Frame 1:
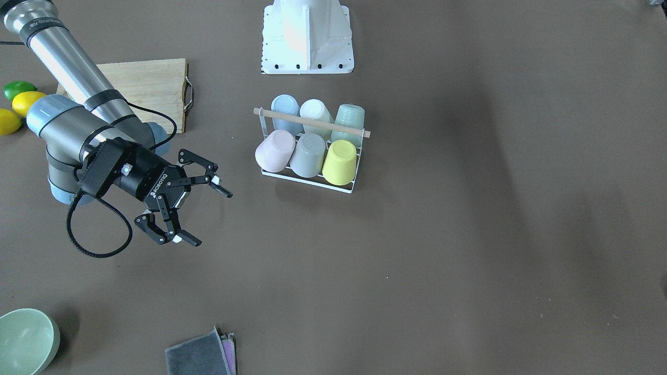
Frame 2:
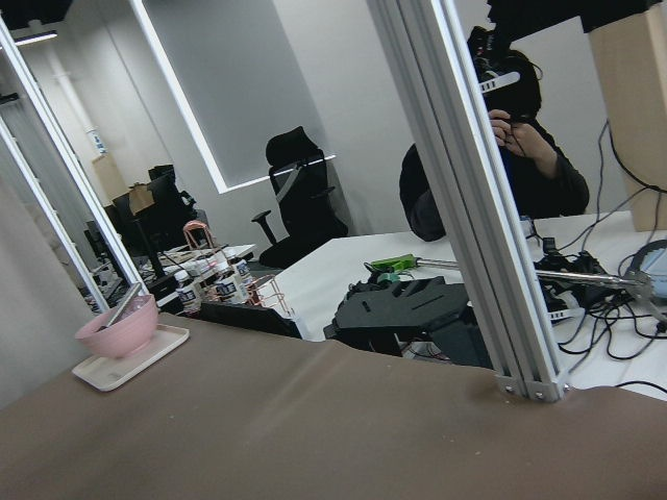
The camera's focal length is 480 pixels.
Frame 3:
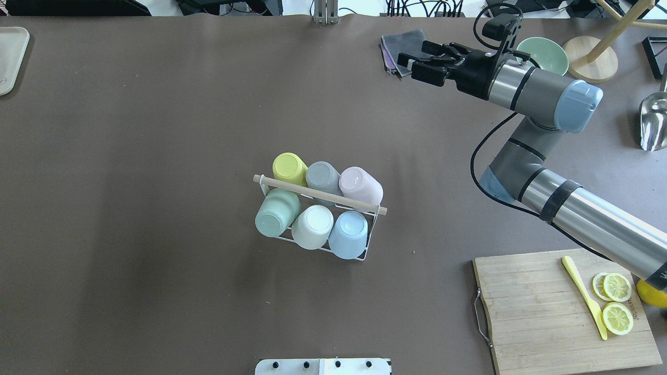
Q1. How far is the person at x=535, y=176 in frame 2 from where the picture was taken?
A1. 138 cm

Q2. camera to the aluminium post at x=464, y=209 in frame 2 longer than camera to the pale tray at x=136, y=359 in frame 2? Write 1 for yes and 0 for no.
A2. 0

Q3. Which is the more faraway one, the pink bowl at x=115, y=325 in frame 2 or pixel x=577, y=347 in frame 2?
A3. the pink bowl at x=115, y=325 in frame 2

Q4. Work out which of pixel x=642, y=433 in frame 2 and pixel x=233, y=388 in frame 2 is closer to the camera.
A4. pixel x=642, y=433 in frame 2

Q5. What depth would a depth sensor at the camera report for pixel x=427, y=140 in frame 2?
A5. 44 cm

